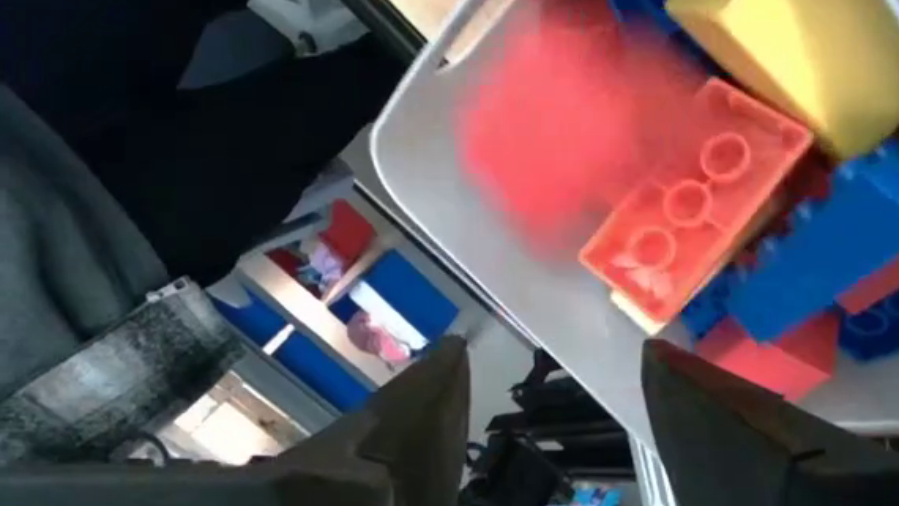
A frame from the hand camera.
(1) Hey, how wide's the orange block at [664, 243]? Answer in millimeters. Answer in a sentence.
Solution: I'd put it at 32 millimetres.
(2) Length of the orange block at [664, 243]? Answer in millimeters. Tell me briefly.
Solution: 68 millimetres end to end.
